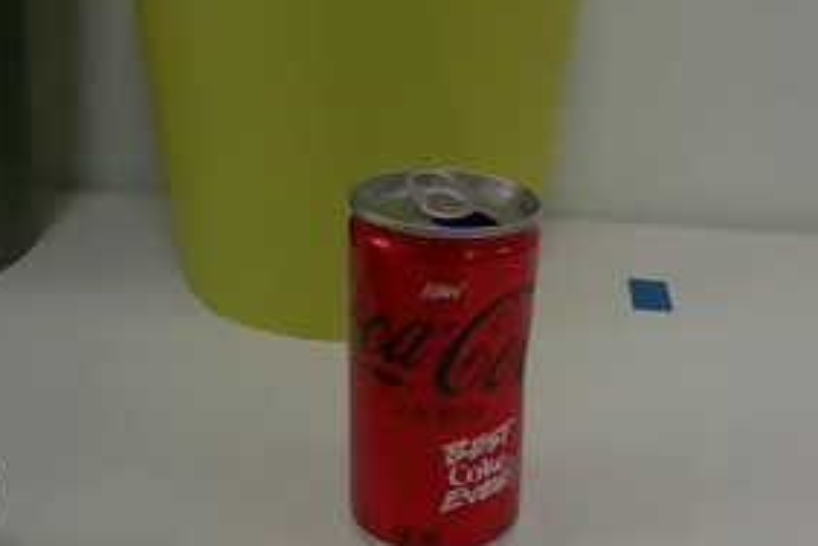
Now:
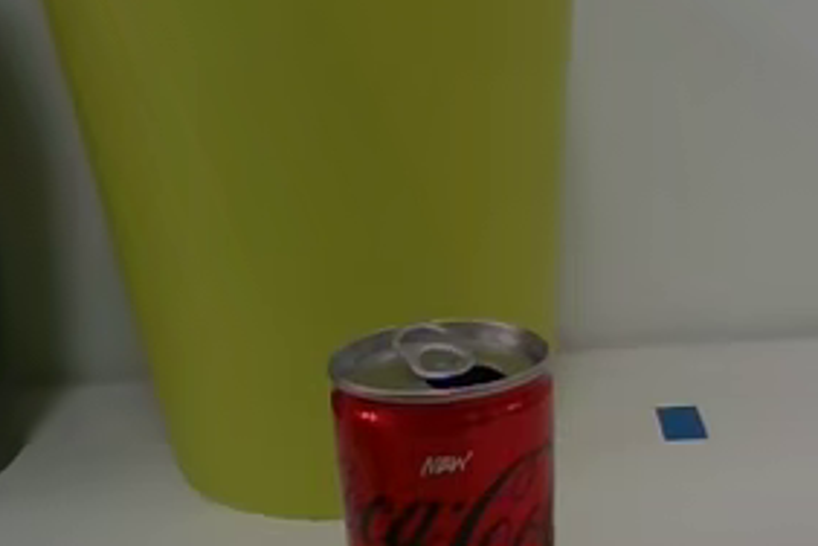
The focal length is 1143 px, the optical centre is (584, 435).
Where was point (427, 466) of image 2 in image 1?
[426, 291]
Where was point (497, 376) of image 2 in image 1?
[492, 223]
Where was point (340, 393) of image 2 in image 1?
[357, 219]
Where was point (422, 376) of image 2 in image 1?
[428, 214]
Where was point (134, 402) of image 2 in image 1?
[147, 214]
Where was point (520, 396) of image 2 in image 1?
[511, 243]
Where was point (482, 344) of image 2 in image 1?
[483, 194]
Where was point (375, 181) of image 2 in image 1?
[400, 35]
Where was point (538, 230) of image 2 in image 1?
[542, 99]
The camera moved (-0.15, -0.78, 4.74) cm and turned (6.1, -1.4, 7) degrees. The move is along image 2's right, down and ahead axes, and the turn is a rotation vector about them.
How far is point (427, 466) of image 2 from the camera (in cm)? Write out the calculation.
Match in image 1: (426, 291)
Lens distortion: small
Corrected for the turn = (426, 291) rotated by (-6.1, 1.4, -7) degrees = (446, 432)
Shift in y = 432 - 466 = -34 px
Pixels from centre = 432 - 435 = -3 px
Depth = (focal length · move down - pixels from centre · move ahead) / shift = (1143 · (-0.78) - (-3) · 4.74) / (-34) = (-891.54 - (-14.22)) / (-34) = -877.32 / (-34) = 25.8 cm
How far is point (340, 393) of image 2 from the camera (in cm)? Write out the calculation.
Match in image 1: (357, 219)
Lens distortion: small
Corrected for the turn = (357, 219) rotated by (-6.1, 1.4, -7) degrees = (372, 370)
Shift in x = 372 - 340 = 32 px
Pixels from centre = 372 - 584 = -212 px
Depth = (focal length · move right - pixels from centre · move ahead) / shift = (1143 · (-0.15) - (-212) · 4.74) / 32 = (-171.45 - (-1004.88)) / 32 = 833.43 / 32 = 26.0 cm
